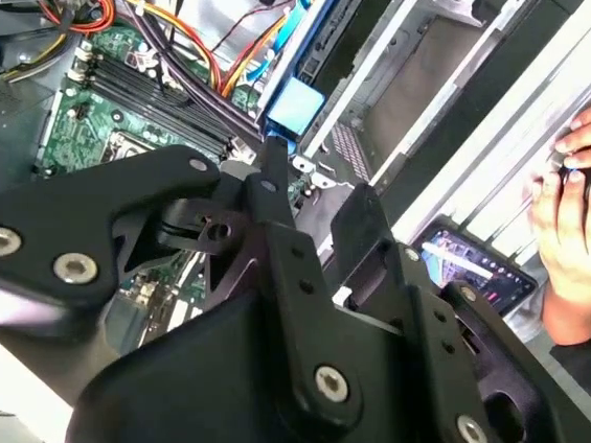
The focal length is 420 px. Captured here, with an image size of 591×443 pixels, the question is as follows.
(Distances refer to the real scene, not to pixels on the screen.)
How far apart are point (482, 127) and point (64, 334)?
1.366 feet

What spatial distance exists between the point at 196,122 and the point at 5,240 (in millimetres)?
324

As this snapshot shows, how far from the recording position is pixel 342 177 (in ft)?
0.86

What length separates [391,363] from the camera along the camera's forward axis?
3.34 inches

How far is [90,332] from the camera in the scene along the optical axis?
6.8cm

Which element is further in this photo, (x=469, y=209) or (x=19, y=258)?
(x=469, y=209)

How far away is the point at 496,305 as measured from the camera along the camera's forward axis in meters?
0.51

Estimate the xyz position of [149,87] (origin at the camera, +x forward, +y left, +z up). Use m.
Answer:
(0.353, 0.127, 0.117)

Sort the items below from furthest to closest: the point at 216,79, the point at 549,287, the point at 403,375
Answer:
the point at 549,287
the point at 216,79
the point at 403,375

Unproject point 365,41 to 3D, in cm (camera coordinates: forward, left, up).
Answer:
(21.4, -3.7, 9.5)

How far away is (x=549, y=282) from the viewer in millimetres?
541

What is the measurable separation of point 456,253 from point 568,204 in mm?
118

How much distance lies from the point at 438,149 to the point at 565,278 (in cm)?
32.8

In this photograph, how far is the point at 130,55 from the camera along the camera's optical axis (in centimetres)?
33.8

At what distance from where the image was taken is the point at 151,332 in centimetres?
41.8

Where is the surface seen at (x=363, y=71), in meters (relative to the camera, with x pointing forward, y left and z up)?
(0.222, -0.037, 0.081)

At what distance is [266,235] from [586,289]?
1.630ft

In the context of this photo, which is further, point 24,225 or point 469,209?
point 469,209

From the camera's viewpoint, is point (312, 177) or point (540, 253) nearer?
point (312, 177)

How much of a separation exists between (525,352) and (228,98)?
0.26 metres

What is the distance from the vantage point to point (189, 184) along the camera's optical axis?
3.91 inches

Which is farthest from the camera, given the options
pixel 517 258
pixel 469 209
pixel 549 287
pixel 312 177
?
pixel 549 287

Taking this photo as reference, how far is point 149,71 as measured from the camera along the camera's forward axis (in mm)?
342
